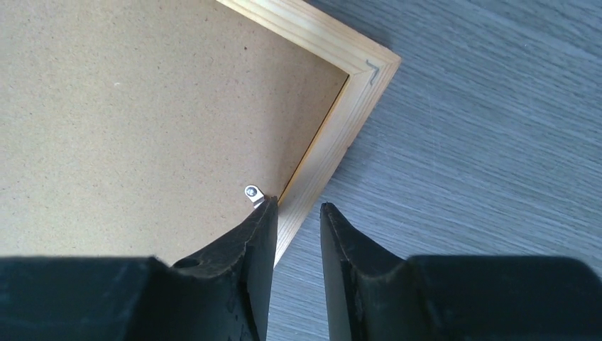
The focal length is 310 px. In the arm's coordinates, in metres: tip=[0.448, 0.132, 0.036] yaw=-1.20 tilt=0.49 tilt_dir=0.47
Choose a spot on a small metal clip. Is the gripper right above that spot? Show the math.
Small metal clip: at (253, 193)
Spot straight below the gripper: (297, 199)
Offset right in the picture ≈ -0.025 m
Offset up in the picture ≈ -0.003 m
Picture right, in the arm's axes = (cos(yaw), sin(yaw)) = (cos(-1.20), sin(-1.20)) = (0.362, -0.932)
Picture up, in the arm's axes = (-sin(yaw), cos(yaw)) = (0.932, 0.362)
Move = offset right × picture right + offset up × picture up = -0.025 × (0.362, -0.932) + (-0.003) × (0.932, 0.362) = (-0.012, 0.022) m
New position = tip + move = (0.448, 0.132) + (-0.012, 0.022) = (0.436, 0.154) m
Distance to move = √((-0.012)² + 0.022²) = 0.025 m
Lined up (within 0.02 m)? 0.025 ≥ 0.02, so no
